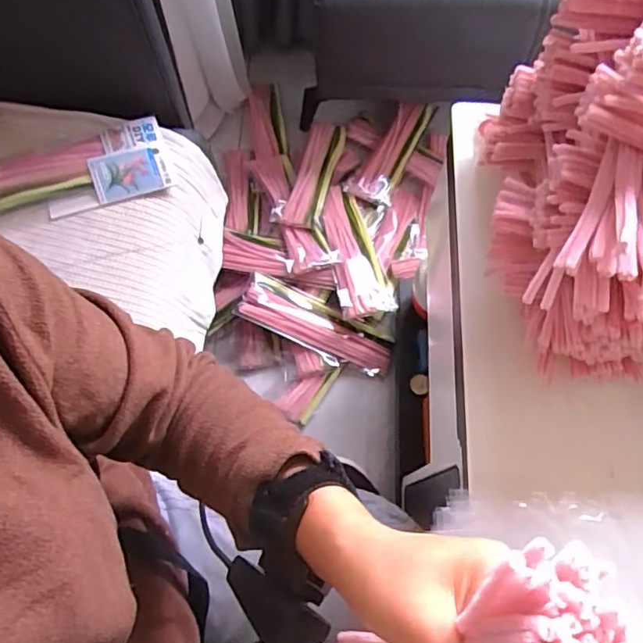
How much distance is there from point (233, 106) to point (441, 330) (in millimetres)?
721

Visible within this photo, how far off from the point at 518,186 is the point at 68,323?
0.367 meters

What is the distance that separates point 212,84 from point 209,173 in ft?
1.391

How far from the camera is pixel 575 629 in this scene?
0.168 metres

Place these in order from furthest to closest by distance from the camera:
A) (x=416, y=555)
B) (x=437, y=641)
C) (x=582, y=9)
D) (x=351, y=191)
(x=351, y=191) > (x=582, y=9) > (x=416, y=555) > (x=437, y=641)

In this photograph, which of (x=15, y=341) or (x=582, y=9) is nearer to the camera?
(x=15, y=341)

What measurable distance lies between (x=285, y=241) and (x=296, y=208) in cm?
6.6

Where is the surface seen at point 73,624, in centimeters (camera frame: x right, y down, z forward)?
(-12.3, 15.1, 27.0)

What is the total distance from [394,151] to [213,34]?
0.428 m

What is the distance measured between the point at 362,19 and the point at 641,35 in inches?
34.82

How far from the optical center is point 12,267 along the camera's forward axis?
27.0 cm

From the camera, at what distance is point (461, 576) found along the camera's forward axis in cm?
23.5

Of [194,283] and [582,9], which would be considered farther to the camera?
[194,283]

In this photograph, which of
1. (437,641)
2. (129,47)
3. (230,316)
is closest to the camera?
(437,641)

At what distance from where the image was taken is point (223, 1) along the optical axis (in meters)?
0.971

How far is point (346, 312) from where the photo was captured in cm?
100.7

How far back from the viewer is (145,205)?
0.737 m

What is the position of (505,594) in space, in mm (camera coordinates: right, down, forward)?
(61, 91, 182)

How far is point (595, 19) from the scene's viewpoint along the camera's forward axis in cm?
44.9

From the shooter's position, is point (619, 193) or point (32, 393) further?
point (619, 193)

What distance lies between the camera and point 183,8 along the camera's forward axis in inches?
37.15

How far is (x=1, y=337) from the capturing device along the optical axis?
9.74 inches

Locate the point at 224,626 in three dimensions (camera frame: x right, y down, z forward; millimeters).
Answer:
(-95, 298, 531)
